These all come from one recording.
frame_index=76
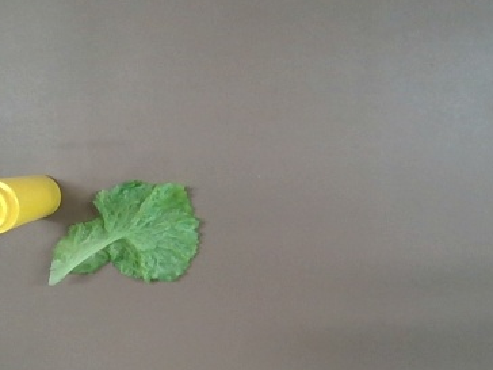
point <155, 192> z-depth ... 56.2 centimetres
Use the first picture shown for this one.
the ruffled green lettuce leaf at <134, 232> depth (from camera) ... 55.7 centimetres
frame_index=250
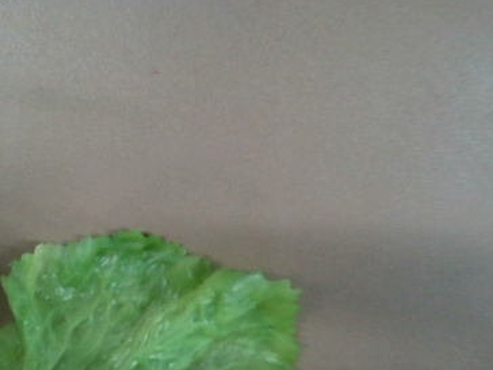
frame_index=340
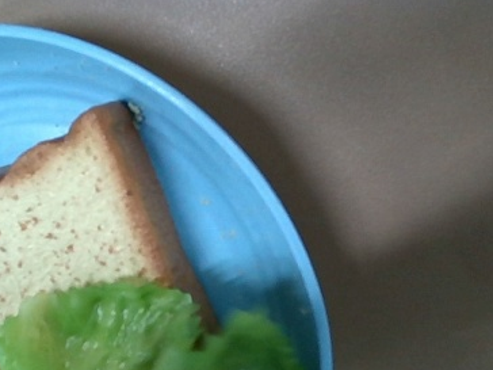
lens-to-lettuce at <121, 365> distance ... 14.4 centimetres
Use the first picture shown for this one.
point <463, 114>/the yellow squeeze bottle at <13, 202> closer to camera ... the yellow squeeze bottle at <13, 202>
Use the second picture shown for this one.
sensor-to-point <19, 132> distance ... 18.3 centimetres
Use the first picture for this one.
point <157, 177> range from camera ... 57.7 centimetres
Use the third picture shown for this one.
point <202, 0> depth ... 15.3 centimetres
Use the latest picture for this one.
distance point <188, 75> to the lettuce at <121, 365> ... 8.8 centimetres
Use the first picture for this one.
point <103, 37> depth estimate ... 56.6 centimetres
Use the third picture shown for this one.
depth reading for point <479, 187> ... 14.9 centimetres
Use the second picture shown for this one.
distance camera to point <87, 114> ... 18.5 centimetres
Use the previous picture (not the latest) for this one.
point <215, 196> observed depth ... 19.1 centimetres
